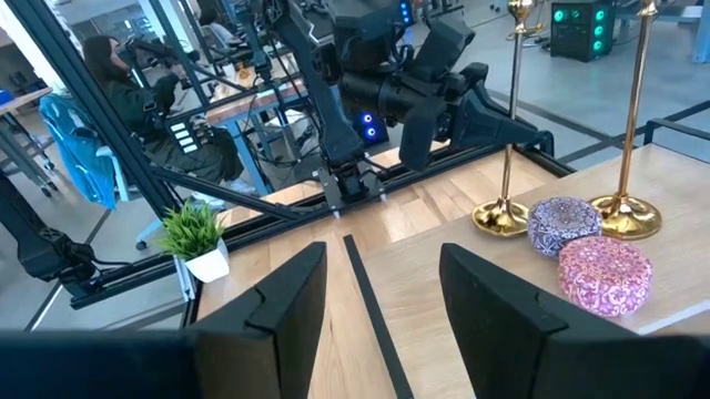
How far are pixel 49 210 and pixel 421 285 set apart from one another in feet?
15.897

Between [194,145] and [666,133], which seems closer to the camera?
[666,133]

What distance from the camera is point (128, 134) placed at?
2.062ft

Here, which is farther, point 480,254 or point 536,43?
point 536,43

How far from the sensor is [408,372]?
0.975 feet

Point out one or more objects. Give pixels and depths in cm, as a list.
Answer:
- pink cup (605, 277): 26.8 cm

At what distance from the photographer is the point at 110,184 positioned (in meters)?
2.209

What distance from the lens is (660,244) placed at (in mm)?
329

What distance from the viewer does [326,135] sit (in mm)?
695

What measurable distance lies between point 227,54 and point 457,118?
110.91 inches

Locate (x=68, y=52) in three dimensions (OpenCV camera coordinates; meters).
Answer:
(-0.439, -0.222, 0.550)

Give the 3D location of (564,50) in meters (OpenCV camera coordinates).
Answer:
(1.956, -1.362, 3.318)

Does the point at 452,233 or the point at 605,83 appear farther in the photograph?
the point at 605,83

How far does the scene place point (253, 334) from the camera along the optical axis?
5.6cm

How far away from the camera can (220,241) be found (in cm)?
69.7

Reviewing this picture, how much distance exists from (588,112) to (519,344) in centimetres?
292.6

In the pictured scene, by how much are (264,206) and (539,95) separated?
2821mm

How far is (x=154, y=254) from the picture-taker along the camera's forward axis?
82.2cm
